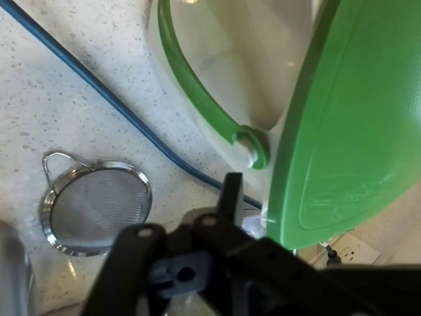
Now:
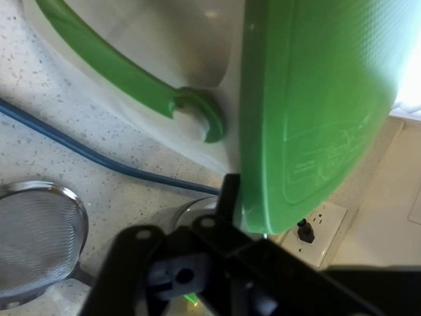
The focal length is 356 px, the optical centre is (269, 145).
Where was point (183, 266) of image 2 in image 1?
on the gripper
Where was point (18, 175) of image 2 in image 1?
[112, 156]
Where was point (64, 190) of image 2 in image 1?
[140, 174]
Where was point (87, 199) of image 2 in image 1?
[154, 185]
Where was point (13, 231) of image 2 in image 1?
[98, 198]
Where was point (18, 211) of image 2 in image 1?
[105, 183]
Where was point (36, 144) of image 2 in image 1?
[130, 134]
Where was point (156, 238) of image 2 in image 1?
on the gripper
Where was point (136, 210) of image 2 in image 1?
[189, 205]
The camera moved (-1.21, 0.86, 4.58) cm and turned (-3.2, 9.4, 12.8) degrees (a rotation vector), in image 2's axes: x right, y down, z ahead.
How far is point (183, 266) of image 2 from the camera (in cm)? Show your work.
Match in image 1: it moves with the camera, so can't triangulate
Estimated depth ~ 11.2 cm
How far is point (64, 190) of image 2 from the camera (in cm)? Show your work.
Match in image 1: (140, 174)
Lens distortion: small
With the camera's turn undone = (140, 174) rotated by (3.2, -9.4, -12.8) degrees = (79, 192)
Shift in x = 79 - 64 = 15 px
Pixels from centre = 79 - 269 = -190 px
Depth = (focal length * move right - pixels from centre * move ahead) / shift = (356 * (-1.21) - (-190) * 4.58) / 15 = (-430.76 - (-870.2)) / 15 = 439.44 / 15 = 29.3 cm
